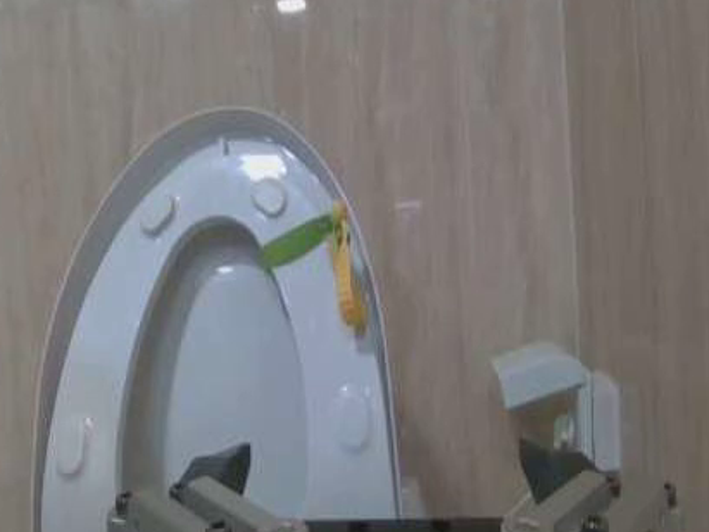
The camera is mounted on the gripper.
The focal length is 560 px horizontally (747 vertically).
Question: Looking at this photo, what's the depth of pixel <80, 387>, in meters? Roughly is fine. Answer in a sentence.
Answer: The estimated depth of pixel <80, 387> from the camera is 0.61 m.

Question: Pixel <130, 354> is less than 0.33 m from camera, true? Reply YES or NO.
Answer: NO

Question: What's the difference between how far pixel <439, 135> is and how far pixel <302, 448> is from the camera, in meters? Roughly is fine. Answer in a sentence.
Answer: Compared with pixel <302, 448>, pixel <439, 135> is farther from the lens by 0.29 m.

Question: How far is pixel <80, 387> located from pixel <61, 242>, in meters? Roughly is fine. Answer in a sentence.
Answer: Measured in 3D, the distance from pixel <80, 387> to pixel <61, 242> is 0.40 m.

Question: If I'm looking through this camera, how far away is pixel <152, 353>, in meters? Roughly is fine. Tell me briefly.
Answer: The distance between the lens and pixel <152, 353> is 0.63 m.

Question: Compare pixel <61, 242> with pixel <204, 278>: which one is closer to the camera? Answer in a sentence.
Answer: Measured from the camera, the closer of pixel <61, 242> and pixel <204, 278> is pixel <204, 278>.

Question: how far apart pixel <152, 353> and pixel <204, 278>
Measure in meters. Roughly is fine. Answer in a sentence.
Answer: A straight line from pixel <152, 353> to pixel <204, 278> would be 0.09 m long.

